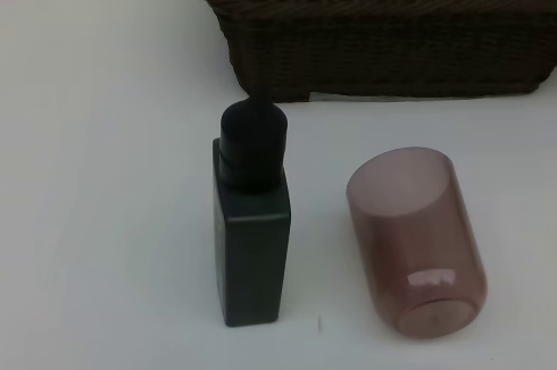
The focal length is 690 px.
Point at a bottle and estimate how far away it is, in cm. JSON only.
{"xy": [250, 186], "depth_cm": 32.3}
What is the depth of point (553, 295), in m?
0.435
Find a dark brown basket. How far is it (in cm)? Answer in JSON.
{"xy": [339, 35], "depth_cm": 47.3}
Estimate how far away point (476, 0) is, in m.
0.444
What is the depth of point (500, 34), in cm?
47.9
